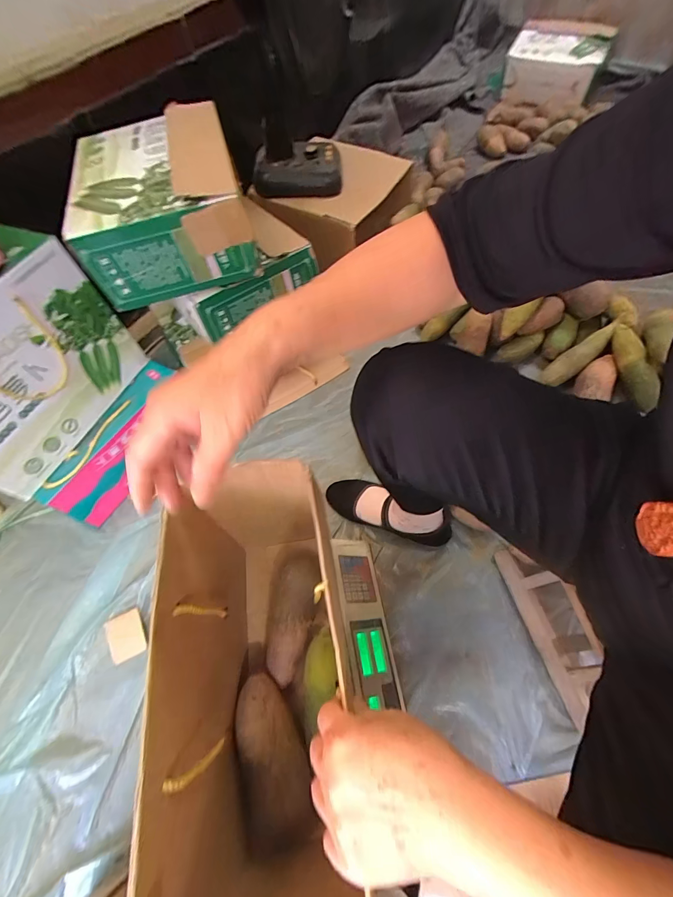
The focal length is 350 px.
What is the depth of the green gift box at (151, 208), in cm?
65.8
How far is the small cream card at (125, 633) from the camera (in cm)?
61.7
